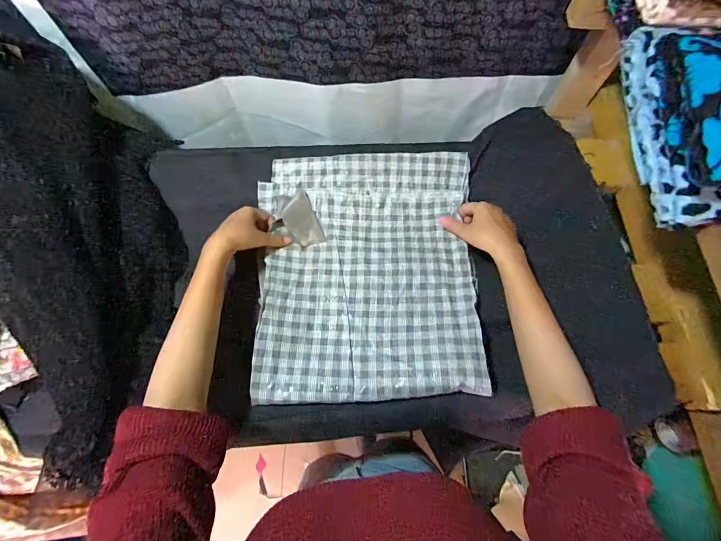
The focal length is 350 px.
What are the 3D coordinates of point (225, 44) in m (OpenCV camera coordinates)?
(-0.247, -0.415, 0.637)

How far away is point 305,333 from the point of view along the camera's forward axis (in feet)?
1.592

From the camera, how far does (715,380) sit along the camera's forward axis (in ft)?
1.484

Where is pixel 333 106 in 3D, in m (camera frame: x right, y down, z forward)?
(-0.058, -0.358, 0.761)

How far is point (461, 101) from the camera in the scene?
76.3 cm

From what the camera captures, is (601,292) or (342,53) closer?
(601,292)

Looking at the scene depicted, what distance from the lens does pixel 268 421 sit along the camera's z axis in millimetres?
449

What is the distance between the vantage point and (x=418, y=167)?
1.876 ft

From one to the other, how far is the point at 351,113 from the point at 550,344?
62.3cm

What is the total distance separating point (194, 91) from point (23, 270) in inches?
19.82

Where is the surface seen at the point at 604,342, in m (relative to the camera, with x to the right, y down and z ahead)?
(0.344, 0.102, 0.490)

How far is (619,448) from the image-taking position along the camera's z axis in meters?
0.312

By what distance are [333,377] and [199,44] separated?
0.634 m

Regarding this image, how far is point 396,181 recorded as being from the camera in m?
0.573

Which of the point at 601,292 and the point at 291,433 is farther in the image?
the point at 601,292

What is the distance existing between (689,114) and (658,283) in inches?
12.71

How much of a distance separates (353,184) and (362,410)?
1.138ft

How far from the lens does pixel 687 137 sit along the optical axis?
0.969ft

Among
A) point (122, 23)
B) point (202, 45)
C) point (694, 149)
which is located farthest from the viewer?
point (202, 45)

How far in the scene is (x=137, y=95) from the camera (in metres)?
0.702

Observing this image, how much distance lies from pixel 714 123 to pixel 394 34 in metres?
0.498

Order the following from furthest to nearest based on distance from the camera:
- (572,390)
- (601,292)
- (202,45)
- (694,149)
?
(202,45) > (601,292) > (572,390) > (694,149)

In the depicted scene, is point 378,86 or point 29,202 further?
point 378,86
